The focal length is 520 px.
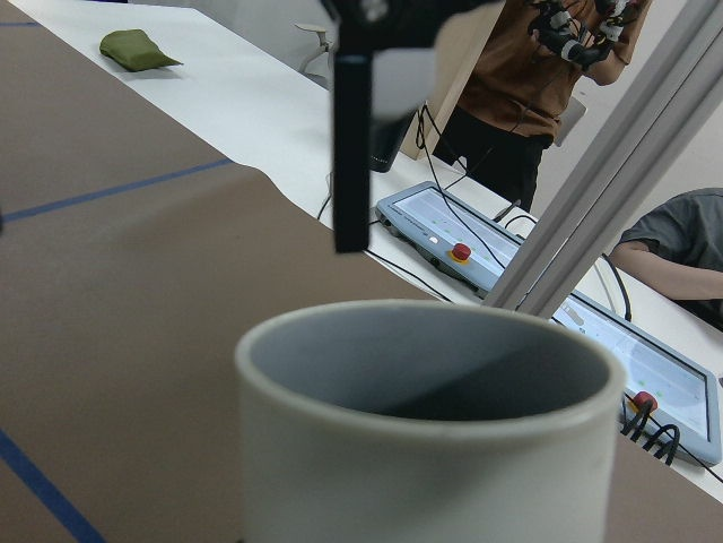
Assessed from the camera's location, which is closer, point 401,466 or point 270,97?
point 401,466

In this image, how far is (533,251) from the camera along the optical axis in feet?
1.605

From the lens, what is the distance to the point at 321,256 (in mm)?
590

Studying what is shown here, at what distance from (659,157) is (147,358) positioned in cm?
43.0

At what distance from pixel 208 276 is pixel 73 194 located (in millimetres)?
163

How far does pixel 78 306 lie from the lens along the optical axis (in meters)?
0.415

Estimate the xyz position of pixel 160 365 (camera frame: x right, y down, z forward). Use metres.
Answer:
(-0.154, 0.073, 0.400)

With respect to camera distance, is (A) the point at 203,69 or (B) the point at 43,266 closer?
(B) the point at 43,266

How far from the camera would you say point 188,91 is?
3.432 feet

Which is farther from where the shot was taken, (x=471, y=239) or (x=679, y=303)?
(x=679, y=303)

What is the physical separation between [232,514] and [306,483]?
10.89 inches

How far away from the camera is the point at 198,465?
1.147 ft

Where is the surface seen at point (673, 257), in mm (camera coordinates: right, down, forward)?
(691, -28, 1160)

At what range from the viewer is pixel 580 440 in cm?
9.7

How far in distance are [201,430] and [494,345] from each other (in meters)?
0.283

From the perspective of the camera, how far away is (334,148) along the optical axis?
0.248 m

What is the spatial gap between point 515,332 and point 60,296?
0.392 meters

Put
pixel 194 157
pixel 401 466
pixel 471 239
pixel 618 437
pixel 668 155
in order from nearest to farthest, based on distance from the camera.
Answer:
pixel 401 466 → pixel 668 155 → pixel 618 437 → pixel 194 157 → pixel 471 239

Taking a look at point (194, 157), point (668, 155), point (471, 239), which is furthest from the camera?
point (471, 239)

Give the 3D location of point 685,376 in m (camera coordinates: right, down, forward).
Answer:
(0.512, 0.169, 0.829)

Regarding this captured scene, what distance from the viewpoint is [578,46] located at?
111.1 centimetres

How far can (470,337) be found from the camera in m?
0.154

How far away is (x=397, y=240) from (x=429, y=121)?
1.318ft
